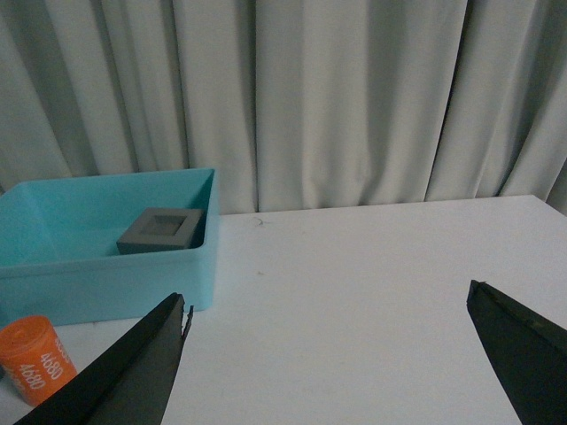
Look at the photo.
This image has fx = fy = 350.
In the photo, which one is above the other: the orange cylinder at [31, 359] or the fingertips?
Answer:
the fingertips
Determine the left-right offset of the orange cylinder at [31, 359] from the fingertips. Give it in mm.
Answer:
235 to the left
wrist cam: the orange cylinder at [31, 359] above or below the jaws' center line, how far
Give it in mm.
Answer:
198 down
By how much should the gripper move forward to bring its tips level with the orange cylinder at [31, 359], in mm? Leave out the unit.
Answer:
131
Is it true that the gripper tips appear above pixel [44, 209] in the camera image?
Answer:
no
